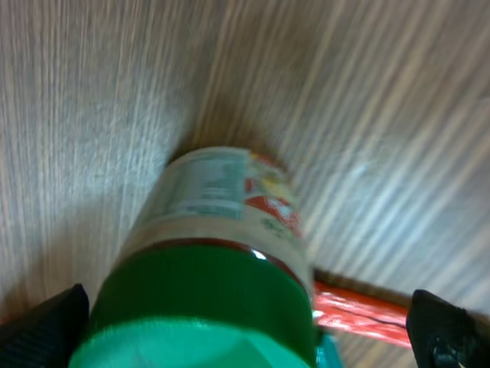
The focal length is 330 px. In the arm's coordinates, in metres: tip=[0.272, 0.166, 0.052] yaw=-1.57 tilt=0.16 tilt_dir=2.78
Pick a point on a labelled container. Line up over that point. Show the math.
Labelled container: at (204, 303)
Where the gripper would land: (256, 182)
Gap right in the picture ≈ -0.008 m
Gap up in the picture ≈ 0.020 m, ignoring height (the point only appears below the landing spot because of the viewpoint)
Picture right, in the arm's axes = (cos(yaw), sin(yaw)) = (cos(-1.57), sin(-1.57)) = (0.001, -1.000)
Picture up, in the arm's axes = (-sin(yaw), cos(yaw)) = (1.000, 0.001)
Move = gap right × picture right + gap up × picture up = -0.008 × (0.001, -1.000) + 0.020 × (1.000, 0.001) = (0.020, 0.008) m
Goal = tip + move = (0.272, 0.166) + (0.020, 0.008) = (0.292, 0.174) m
Length of the move = √(0.020² + 0.008²) = 0.022 m
Lined up to begin with (within 0.02 m)? 0.022 ≥ 0.02, so no
